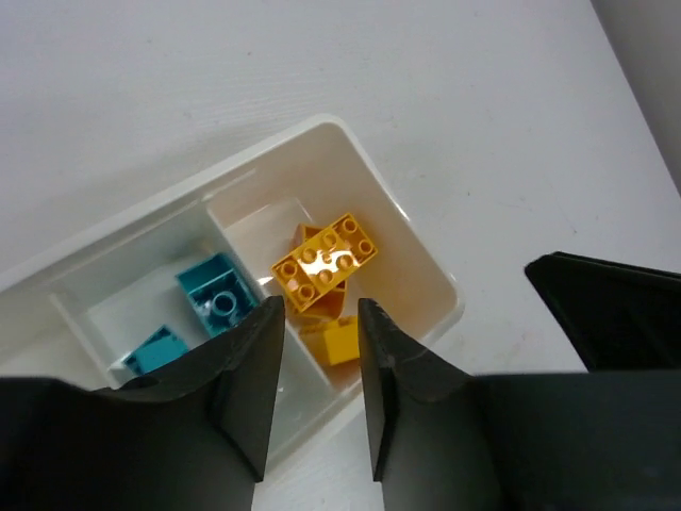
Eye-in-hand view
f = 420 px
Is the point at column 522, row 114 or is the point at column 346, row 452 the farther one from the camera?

the point at column 522, row 114

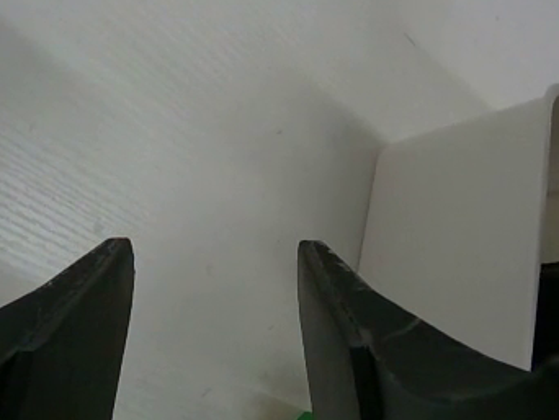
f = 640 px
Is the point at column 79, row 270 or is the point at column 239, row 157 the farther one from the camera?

the point at column 239, row 157

